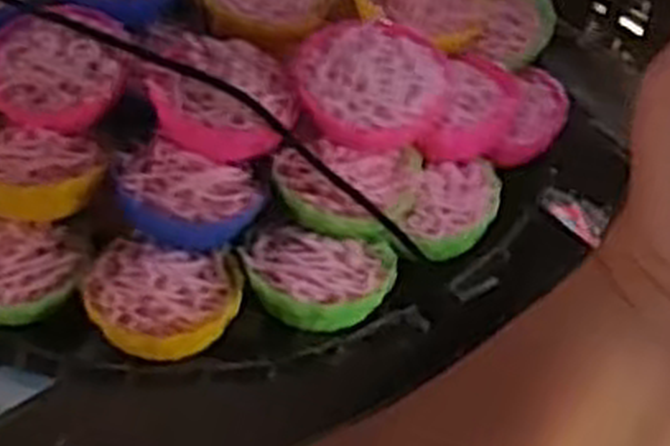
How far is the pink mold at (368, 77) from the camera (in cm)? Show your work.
Edges: (293, 85), (448, 85)
Actual span ≈ 6.4 cm
Apparent span = 448 − 293 = 155 px
Focal length ≈ 1100 px
Distance from the camera = focal length × actual span ÷ apparent span = 1100 × 6.4 ÷ 155 = 45.4 cm
